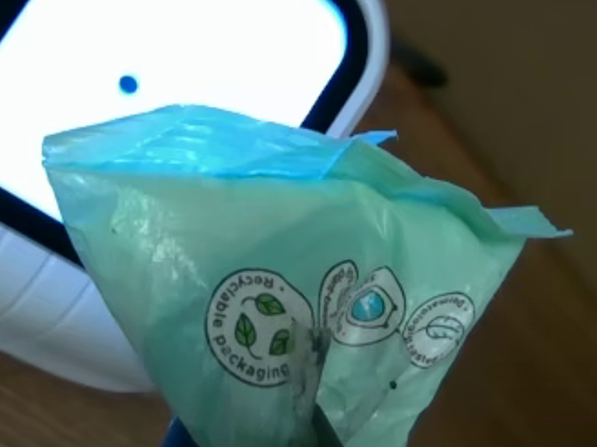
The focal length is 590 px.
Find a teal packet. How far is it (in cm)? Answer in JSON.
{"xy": [299, 268], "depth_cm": 7.8}
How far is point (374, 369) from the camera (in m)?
0.087
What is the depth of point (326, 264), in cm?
8.0
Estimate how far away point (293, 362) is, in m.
0.077
